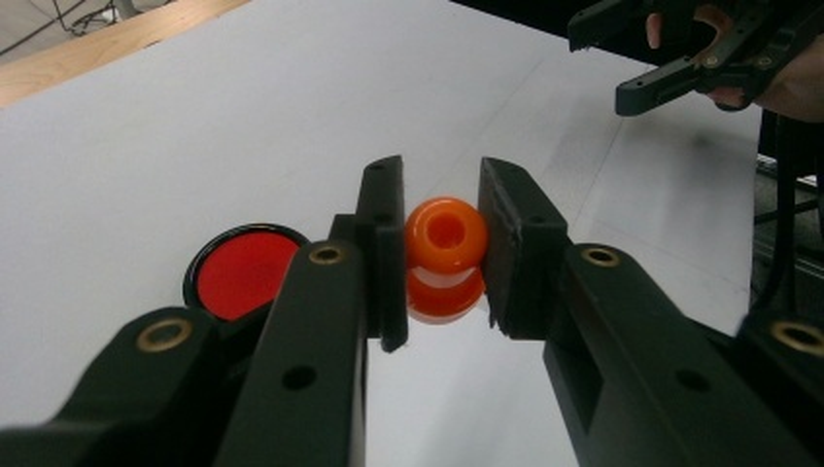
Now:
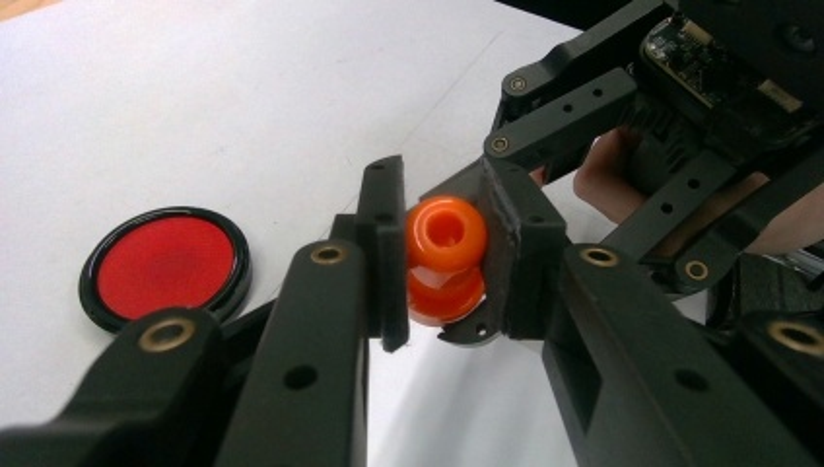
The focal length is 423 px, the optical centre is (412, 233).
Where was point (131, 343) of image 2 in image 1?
on the gripper
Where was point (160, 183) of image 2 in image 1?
[242, 202]
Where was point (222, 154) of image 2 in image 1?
[294, 176]
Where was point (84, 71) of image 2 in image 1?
[175, 103]
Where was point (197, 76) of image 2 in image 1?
[269, 106]
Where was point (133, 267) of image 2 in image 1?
[226, 275]
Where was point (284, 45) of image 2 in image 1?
[344, 75]
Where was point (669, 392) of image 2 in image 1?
on the gripper
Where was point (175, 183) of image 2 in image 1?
[255, 202]
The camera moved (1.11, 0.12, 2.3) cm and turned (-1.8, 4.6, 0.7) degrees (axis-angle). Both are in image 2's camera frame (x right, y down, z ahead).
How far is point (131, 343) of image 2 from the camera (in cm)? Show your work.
Match in image 1: it moves with the camera, so can't triangulate
Depth by eye ≈ 5.7 cm
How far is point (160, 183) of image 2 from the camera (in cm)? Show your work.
Match in image 1: (242, 202)
Lens distortion: small
Without the rotation = (242, 202) rotated by (1.8, -4.6, -0.7) degrees = (200, 190)
Shift in x = 200 - 160 = 40 px
Pixels from centre = 200 - 412 = -212 px
Depth = (focal length · move right - pixels from centre · move ahead) / shift = (423 · 1.11 - (-212) · 2.3) / 40 = (469.53 - (-487.6)) / 40 = 957.13 / 40 = 23.9 cm
